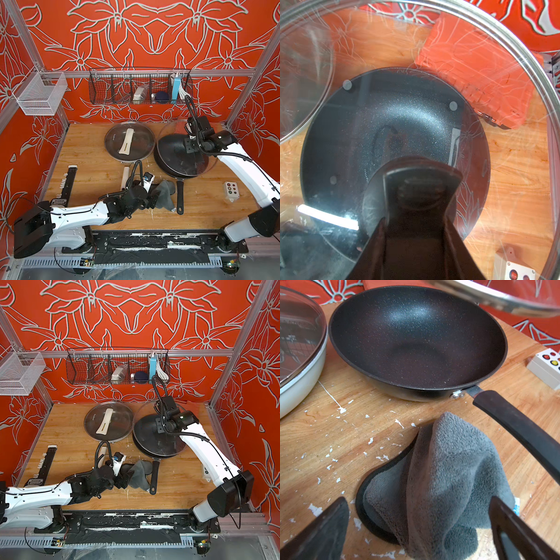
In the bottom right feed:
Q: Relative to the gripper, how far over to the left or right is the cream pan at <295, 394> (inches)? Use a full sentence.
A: To be in line with the cream pan at <295, 394>, the fingertips should slide 6.2 in to the left.
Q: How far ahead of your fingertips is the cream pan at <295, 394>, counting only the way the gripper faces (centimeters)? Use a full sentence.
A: The forward distance from the fingertips along the gripper's pointing direction to the cream pan at <295, 394> is 13.0 cm.
